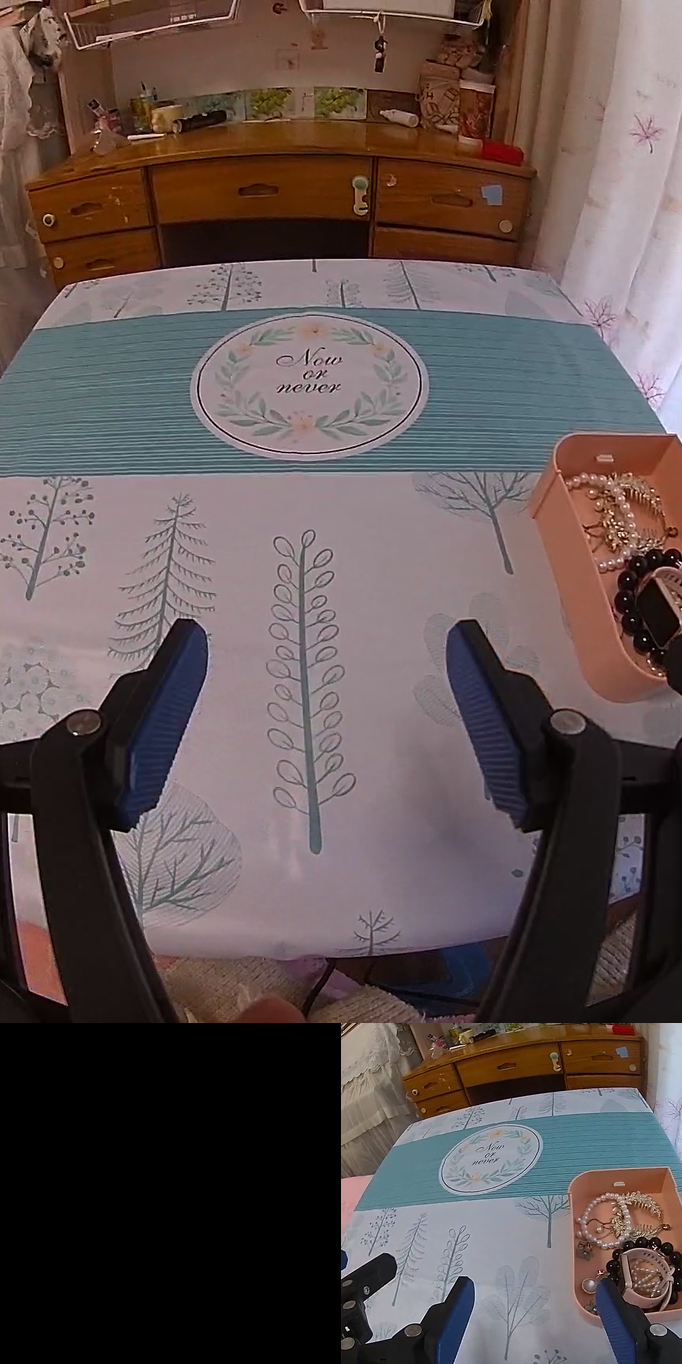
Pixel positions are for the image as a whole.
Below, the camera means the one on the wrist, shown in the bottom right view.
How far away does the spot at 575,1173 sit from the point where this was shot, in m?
0.361 m
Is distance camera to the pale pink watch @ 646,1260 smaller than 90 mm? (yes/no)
No
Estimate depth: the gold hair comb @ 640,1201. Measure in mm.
272 mm
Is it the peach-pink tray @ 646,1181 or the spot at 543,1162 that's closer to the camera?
The peach-pink tray @ 646,1181
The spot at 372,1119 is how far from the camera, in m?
1.262 m
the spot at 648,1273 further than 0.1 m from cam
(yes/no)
Yes
